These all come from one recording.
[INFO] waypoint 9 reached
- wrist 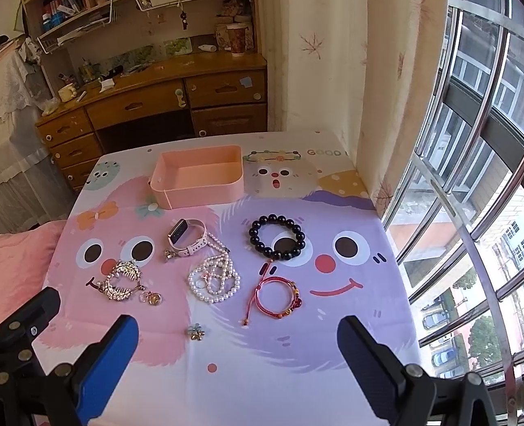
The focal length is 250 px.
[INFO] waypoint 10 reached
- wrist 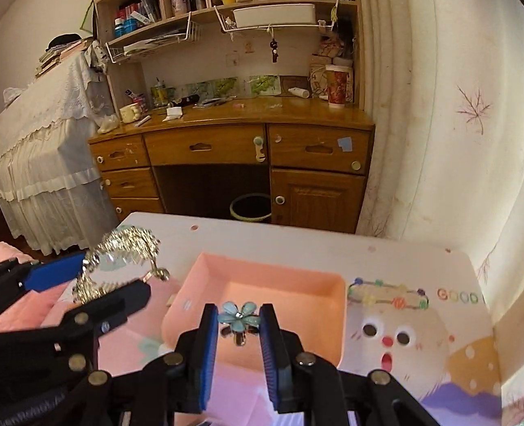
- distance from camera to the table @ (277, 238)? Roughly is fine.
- About 39cm
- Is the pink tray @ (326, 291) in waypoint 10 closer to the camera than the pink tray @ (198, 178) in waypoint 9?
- Yes
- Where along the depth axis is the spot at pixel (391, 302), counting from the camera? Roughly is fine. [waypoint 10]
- About 27cm
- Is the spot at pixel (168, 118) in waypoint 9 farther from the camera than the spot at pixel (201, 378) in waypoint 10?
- Yes
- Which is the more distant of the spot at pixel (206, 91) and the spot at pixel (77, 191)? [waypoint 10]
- The spot at pixel (206, 91)
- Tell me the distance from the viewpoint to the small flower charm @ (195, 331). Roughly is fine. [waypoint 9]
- About 30cm
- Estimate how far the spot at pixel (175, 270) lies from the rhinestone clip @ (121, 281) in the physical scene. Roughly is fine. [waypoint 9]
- About 10cm
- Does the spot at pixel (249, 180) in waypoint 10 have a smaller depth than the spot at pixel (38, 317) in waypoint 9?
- No
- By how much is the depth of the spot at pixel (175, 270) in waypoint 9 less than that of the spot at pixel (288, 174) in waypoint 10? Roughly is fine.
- 50cm
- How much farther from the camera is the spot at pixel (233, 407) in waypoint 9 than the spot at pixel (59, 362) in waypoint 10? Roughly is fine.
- 18cm
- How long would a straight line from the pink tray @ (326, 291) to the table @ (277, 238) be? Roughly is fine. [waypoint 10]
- About 13cm
